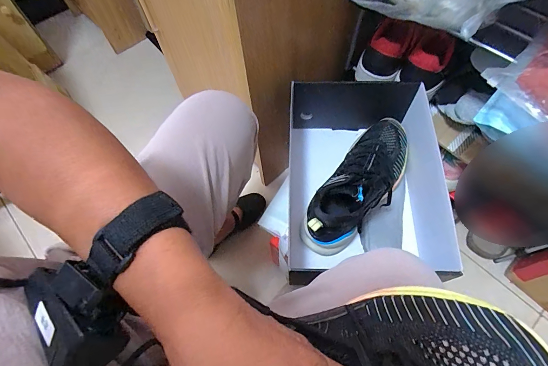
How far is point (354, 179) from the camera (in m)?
0.47
